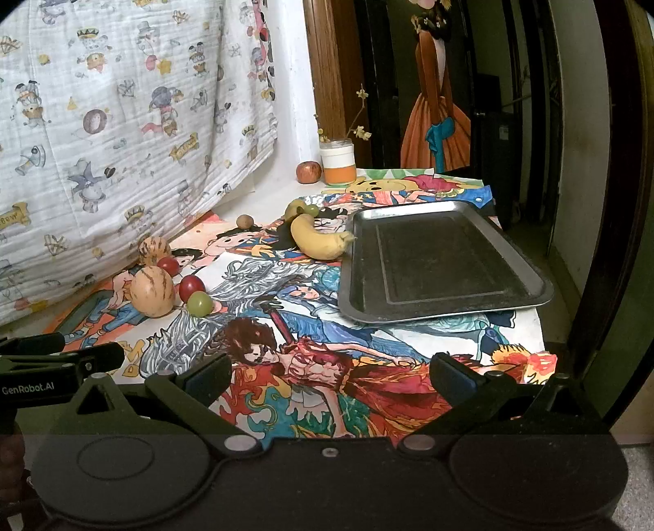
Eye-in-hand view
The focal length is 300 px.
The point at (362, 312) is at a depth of 0.256 meters.
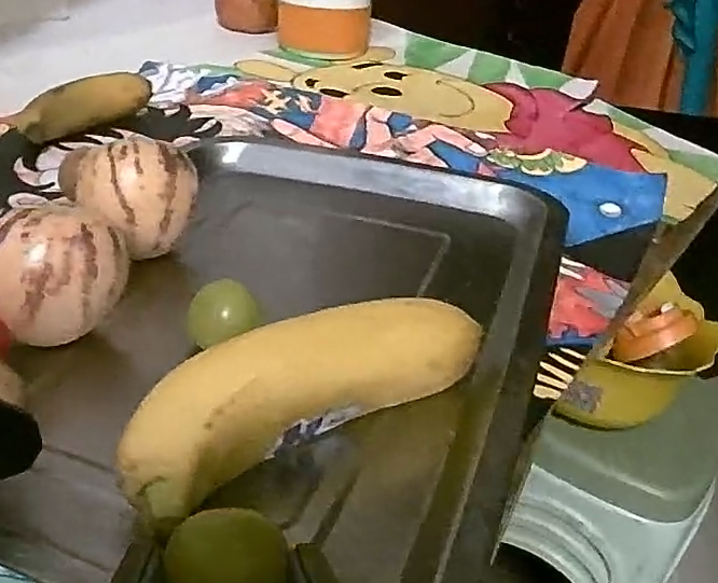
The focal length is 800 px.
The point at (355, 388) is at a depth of 0.231 meters.
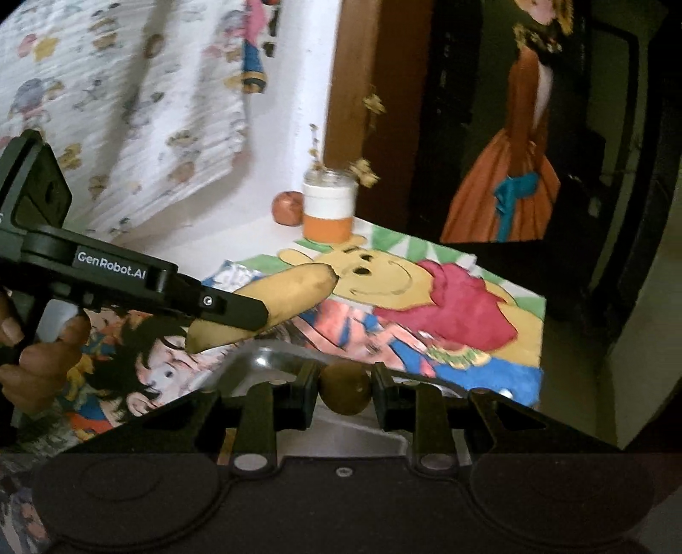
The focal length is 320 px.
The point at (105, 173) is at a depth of 0.288 meters.
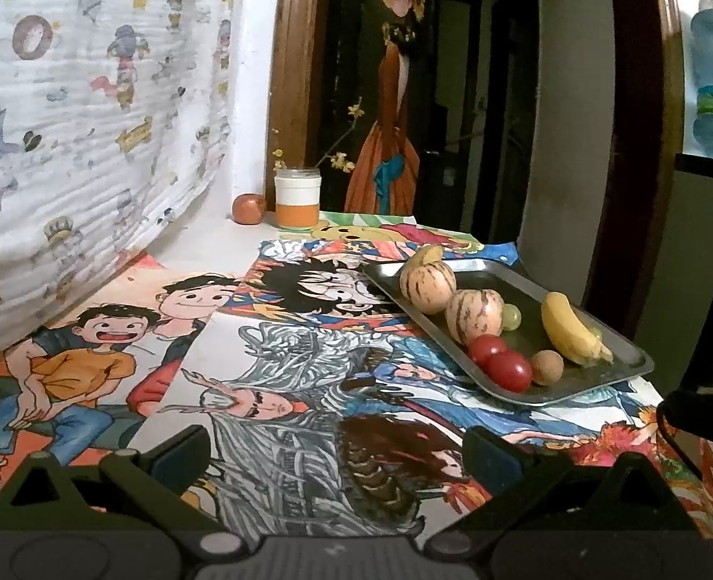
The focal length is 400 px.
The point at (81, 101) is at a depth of 0.227 meters.
